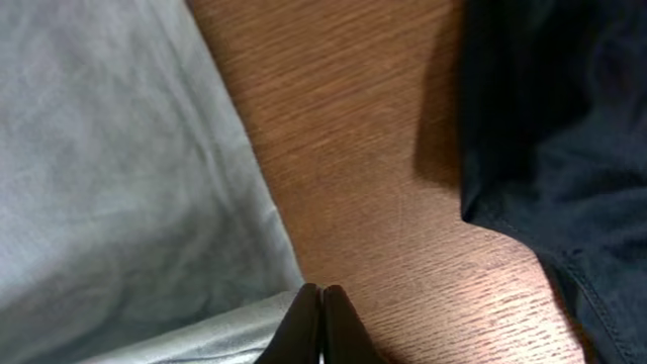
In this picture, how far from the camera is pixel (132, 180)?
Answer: About 0.154m
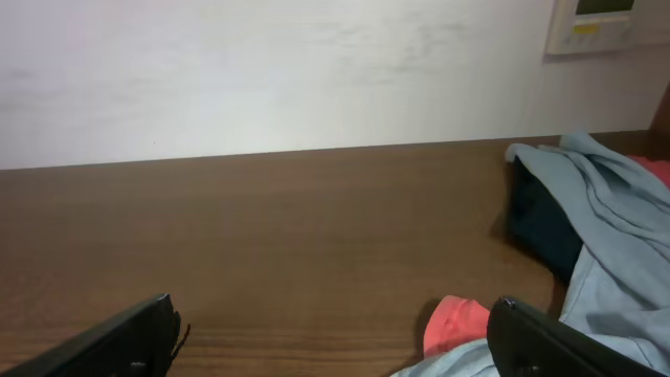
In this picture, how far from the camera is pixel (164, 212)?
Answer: About 0.476m
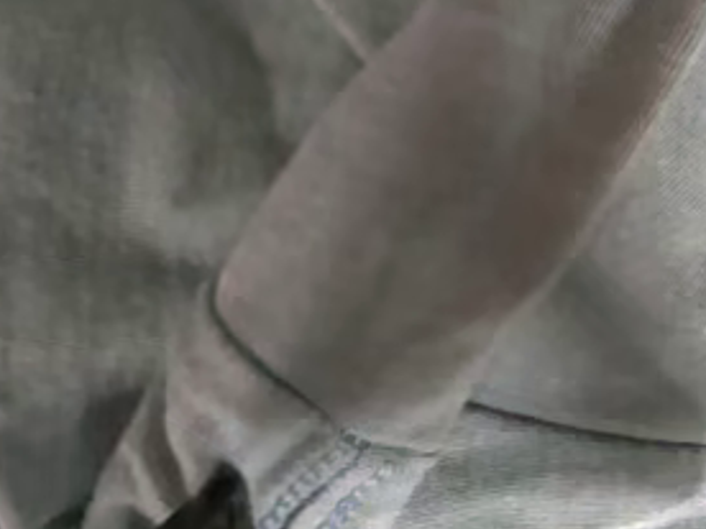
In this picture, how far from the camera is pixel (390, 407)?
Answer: About 0.105m
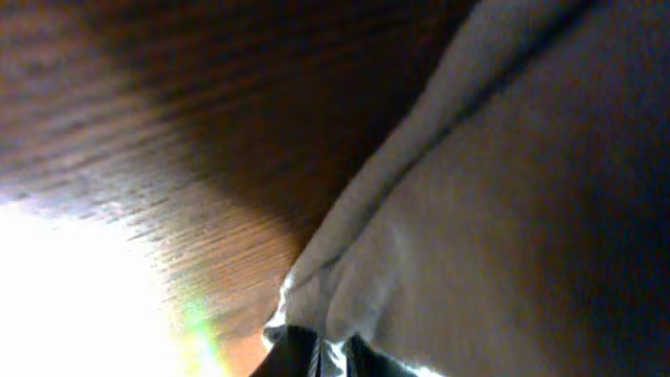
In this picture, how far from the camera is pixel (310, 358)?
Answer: About 0.067m
